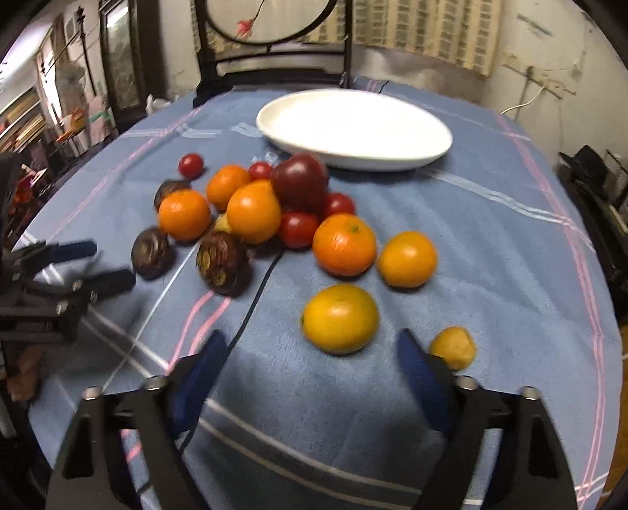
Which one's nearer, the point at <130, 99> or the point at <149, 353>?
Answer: the point at <149, 353>
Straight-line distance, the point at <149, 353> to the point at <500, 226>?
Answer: 32.5 cm
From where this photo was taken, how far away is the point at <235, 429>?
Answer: 10.6 cm
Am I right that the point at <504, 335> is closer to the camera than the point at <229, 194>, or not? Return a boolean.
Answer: true
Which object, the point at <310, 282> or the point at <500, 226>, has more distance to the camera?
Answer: the point at <500, 226>
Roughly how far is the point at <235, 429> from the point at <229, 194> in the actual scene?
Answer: 17.2 cm
